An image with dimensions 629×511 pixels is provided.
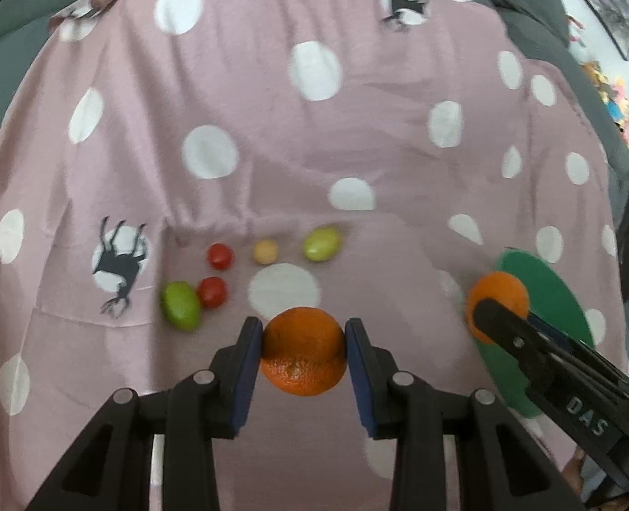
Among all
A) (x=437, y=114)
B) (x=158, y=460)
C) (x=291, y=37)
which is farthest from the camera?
(x=437, y=114)

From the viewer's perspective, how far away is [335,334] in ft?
0.376

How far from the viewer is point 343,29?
0.802 feet

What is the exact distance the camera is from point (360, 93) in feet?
0.955

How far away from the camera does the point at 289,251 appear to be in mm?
304

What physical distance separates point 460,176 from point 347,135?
207 millimetres

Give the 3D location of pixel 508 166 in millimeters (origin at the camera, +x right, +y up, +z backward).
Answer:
(362, 165, -407)

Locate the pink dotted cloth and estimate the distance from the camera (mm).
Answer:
(260,95), 283 mm

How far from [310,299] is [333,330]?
6.22 inches

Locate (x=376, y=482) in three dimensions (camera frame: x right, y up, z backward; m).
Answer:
(0.049, -0.172, -0.155)

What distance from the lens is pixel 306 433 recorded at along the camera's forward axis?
0.183 m

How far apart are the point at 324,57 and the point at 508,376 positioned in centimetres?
37.6

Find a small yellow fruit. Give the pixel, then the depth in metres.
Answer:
(265,251), 0.279 metres

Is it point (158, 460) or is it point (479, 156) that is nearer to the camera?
point (158, 460)

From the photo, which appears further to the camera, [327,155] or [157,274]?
[327,155]

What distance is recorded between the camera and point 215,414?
0.067 m

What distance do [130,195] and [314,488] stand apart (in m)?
0.321

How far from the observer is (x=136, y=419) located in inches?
2.30

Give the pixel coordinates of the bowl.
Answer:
(546, 300)

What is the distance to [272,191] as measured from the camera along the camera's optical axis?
1.042 feet
